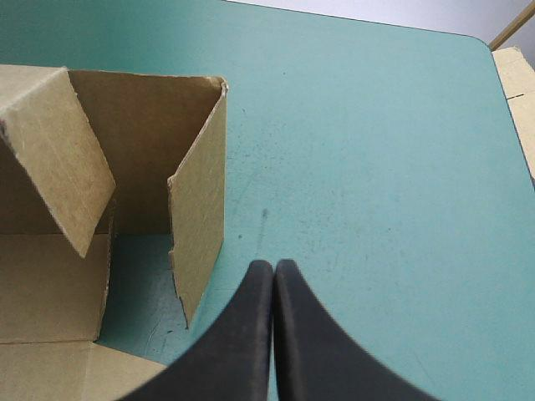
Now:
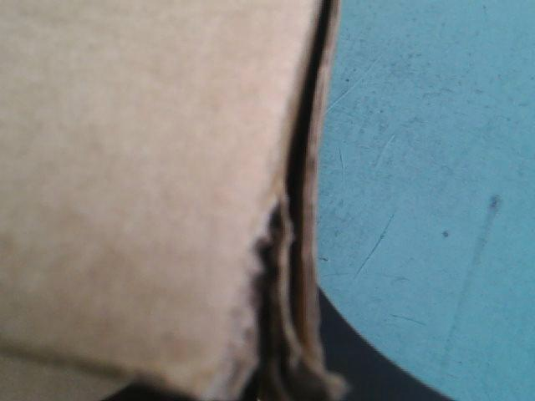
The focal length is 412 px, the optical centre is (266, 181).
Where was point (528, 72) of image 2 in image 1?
[273, 140]
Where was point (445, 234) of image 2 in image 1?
[240, 236]
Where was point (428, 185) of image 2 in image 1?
[226, 212]
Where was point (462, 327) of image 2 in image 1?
hidden
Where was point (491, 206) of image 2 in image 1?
[263, 215]
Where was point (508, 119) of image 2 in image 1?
[265, 167]
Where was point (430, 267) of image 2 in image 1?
[234, 257]
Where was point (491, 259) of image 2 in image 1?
[267, 244]
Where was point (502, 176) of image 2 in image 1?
[267, 198]
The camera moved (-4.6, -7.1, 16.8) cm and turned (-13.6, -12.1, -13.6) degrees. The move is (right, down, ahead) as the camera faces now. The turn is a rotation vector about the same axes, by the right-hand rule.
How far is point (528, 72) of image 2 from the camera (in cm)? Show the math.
In image 1: (273, 140)
Lens distortion: small
With the camera's turn undone = (273, 140) rotated by (13.6, 12.1, 13.6) degrees = (387, 49)
Shift in x = 387 - 528 = -141 px
Pixels from centre = 387 - 266 = 121 px
Depth = (focal length * move right - pixels from centre * move ahead) / shift = (412 * (-4.6) - 121 * 16.8) / (-141) = (-1895.2 - 2032.8) / (-141) = -3928 / (-141) = 27.9 cm
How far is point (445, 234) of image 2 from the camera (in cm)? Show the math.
In image 1: (240, 236)
Lens distortion: small
With the camera's turn undone = (240, 236) rotated by (13.6, 12.1, 13.6) degrees = (326, 141)
Shift in x = 326 - 445 = -119 px
Pixels from centre = 326 - 266 = 60 px
Depth = (focal length * move right - pixels from centre * move ahead) / shift = (412 * (-4.6) - 60 * 16.8) / (-119) = (-1895.2 - 1008) / (-119) = -2903.2 / (-119) = 24.4 cm
